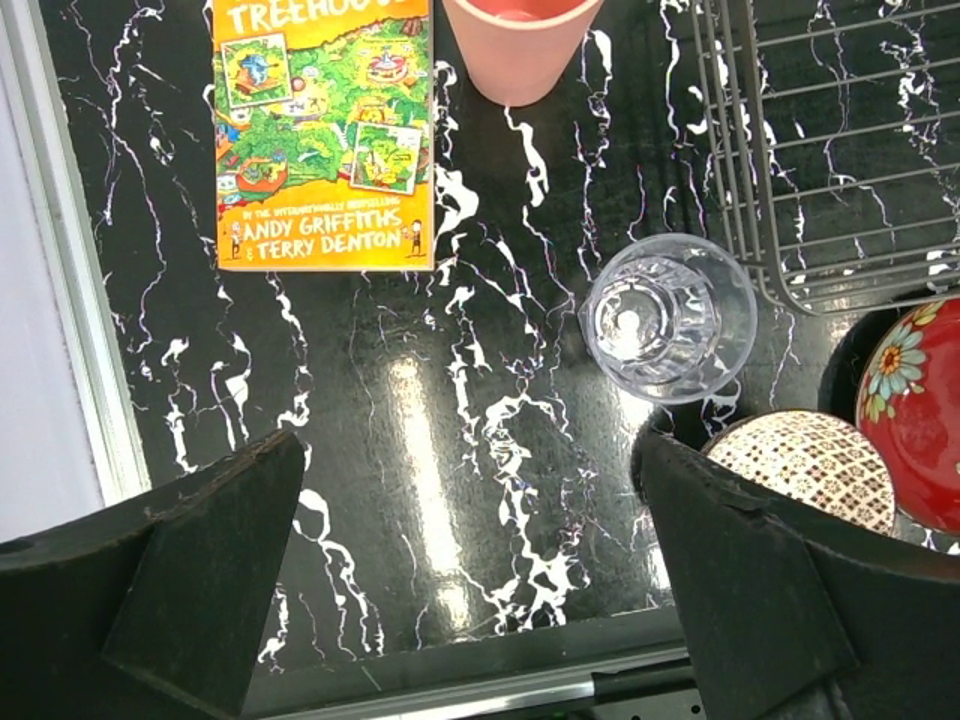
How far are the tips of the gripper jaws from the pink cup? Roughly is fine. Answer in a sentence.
The Euclidean distance from the gripper fingertips to the pink cup is 0.20 m.
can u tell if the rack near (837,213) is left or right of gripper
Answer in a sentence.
In the photo, the rack is found to the right of the gripper.
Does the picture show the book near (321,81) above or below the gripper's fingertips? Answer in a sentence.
The book near (321,81) appears above the gripper's fingertips in the picture.
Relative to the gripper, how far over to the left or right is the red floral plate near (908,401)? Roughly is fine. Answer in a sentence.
The lateral move that lines the hand up with the red floral plate is 0.27 m right.
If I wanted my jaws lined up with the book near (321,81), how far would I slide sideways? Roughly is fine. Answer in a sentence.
The left/right displacement of the book relative to the tool tip is 0.10 m left.
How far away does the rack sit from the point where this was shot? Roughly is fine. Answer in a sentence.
Looking through the camera, the rack is about 0.37 m away.
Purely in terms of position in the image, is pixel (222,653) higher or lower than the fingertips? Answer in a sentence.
In the image, pixel (222,653) appears lower than the fingertips.
